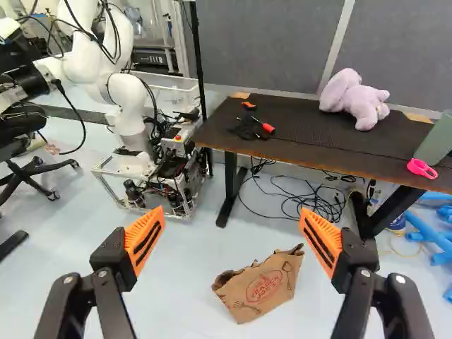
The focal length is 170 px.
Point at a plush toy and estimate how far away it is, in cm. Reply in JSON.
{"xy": [354, 101], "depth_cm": 72.8}
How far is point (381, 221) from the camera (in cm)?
90.4
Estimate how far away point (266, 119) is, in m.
0.80
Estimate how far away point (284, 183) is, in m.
1.40
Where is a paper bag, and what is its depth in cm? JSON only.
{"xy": [263, 288], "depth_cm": 71.0}
